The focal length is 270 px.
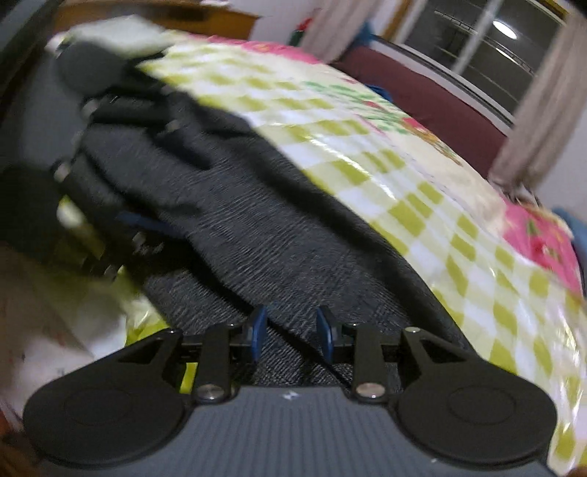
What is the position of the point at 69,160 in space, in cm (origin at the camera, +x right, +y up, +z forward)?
(-12.0, 4.7, 10.9)

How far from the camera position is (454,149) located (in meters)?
1.66

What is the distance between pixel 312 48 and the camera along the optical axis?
6.522 feet

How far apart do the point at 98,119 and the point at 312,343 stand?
0.19 m

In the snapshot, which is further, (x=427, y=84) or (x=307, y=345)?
(x=427, y=84)

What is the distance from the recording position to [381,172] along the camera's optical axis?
435 mm

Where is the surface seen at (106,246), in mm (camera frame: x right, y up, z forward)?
(-109, -1, 138)

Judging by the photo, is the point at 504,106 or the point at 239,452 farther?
the point at 504,106

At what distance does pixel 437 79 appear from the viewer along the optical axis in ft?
5.45

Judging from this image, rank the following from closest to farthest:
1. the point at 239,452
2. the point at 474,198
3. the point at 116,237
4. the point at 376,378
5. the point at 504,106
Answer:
the point at 239,452
the point at 376,378
the point at 116,237
the point at 474,198
the point at 504,106

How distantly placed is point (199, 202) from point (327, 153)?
241 mm

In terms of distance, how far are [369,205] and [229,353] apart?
0.29 metres

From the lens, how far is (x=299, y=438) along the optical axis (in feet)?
0.13

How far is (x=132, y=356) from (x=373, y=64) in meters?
2.46

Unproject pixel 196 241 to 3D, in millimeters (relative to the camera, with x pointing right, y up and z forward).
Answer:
(-66, 3, 190)

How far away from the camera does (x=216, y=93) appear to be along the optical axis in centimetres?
40.3

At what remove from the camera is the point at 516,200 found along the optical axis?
1429mm

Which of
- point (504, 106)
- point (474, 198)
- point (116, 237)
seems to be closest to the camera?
point (116, 237)

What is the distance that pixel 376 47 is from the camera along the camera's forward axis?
185.7 centimetres

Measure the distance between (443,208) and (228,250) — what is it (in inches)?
17.70

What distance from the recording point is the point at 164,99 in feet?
0.54

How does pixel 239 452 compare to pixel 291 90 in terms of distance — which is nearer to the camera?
pixel 239 452

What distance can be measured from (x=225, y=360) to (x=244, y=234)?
0.15m
